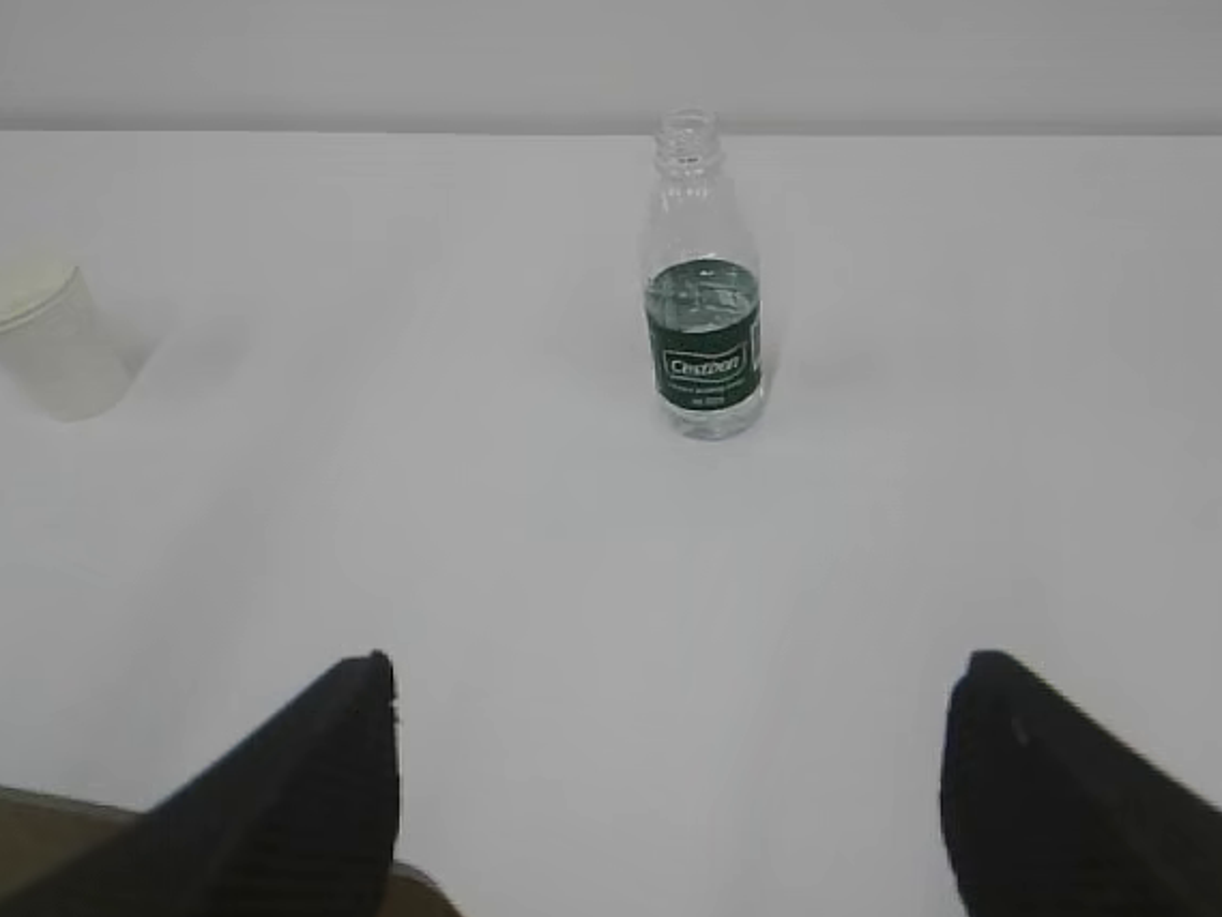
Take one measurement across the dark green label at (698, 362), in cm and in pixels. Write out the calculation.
True span ≈ 5.3 cm
Edge pixels: (655, 367), (758, 356)
Span in the image = sqrt((758 - 655)^2 + (367 - 356)^2) = 104 px
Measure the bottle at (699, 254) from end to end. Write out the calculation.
True span ≈ 17.3 cm
Edge pixels: (690, 110), (711, 440)
Span in the image = sqrt((711 - 690)^2 + (440 - 110)^2) = 331 px
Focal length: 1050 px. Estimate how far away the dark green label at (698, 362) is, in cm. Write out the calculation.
Distance = focal length * true span / span in the image = 1050 * 5.3 / 104 = 53.5 cm
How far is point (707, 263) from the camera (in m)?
0.501
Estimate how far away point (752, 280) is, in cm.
51.9
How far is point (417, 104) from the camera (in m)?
0.834
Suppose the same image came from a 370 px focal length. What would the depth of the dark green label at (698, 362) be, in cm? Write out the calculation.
Distance = focal length * true span / span in the image = 370 * 5.3 / 104 = 18.9 cm
